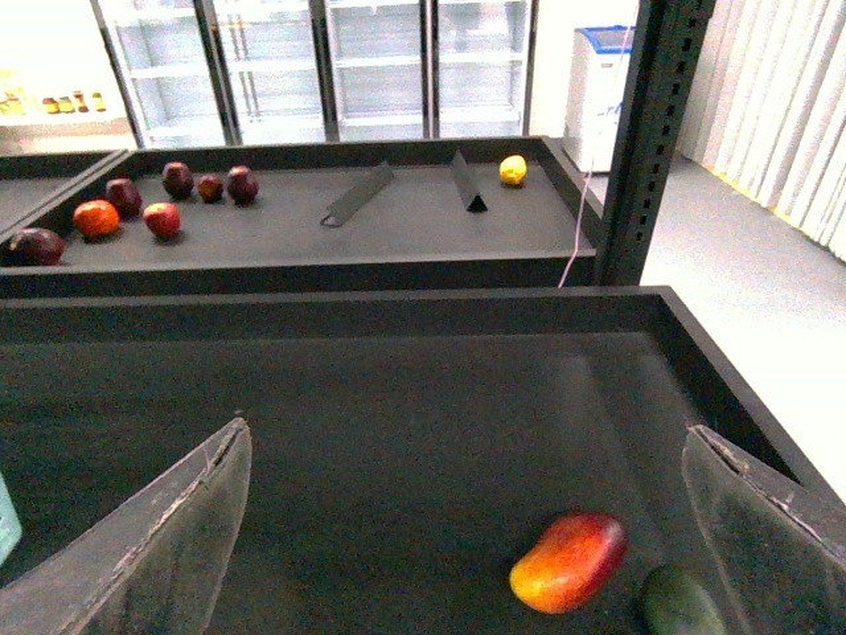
1. Sideways and up-down adjustment to point the claw at the dark green fruit at [677, 605]?
19.7 cm right and 33.9 cm down, then it's aligned.
2. In the approach direction, what's the distance between the fingertips and the dark green fruit at [677, 605]?
About 17.7 cm.
